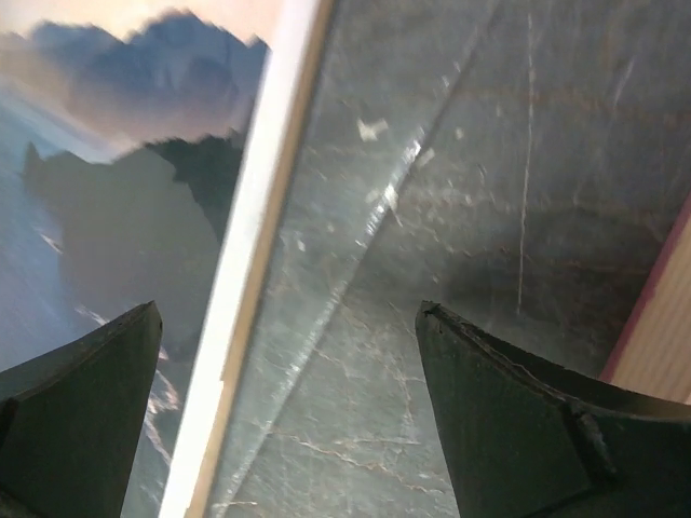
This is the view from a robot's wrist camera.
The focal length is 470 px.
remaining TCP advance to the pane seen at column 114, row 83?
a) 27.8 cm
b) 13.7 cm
b) 13.7 cm
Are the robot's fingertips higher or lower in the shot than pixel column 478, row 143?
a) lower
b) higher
a) lower
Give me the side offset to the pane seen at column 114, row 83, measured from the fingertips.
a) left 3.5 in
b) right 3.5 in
a) left 3.5 in
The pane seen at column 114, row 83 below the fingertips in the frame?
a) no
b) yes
a) no
